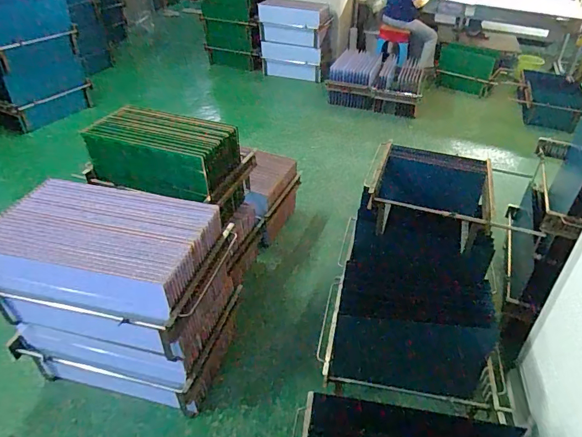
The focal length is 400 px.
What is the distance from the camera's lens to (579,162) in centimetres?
183.0

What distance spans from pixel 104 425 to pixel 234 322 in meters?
0.534

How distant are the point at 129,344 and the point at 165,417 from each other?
34.3 centimetres

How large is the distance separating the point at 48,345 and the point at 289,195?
1227 mm

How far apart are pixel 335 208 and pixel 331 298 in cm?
100.3

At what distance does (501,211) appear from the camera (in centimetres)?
222.2

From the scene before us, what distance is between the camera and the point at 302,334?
6.039ft

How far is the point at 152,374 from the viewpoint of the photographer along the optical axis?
5.111 feet

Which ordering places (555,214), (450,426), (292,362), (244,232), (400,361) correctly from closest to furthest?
(450,426), (555,214), (400,361), (292,362), (244,232)

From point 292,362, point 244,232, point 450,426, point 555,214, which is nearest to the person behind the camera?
point 450,426

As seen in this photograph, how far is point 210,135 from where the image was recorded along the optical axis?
5.653 feet

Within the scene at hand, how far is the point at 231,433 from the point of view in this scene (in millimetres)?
1578

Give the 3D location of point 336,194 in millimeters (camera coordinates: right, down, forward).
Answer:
(327, -175, 2747)

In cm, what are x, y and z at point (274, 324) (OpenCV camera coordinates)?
(-5.3, 46.0, 189.5)

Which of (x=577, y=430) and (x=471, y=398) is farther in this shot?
(x=471, y=398)

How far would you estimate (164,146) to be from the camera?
5.654 feet

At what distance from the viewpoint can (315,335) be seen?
1823 mm

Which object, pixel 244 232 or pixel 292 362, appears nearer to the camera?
pixel 292 362

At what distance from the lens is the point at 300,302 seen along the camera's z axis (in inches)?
76.81

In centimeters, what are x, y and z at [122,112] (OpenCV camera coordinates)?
(-70.9, -46.9, 181.2)

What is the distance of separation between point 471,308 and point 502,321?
29.3 centimetres

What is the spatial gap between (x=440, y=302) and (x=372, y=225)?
417 millimetres

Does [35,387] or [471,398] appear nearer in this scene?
[471,398]
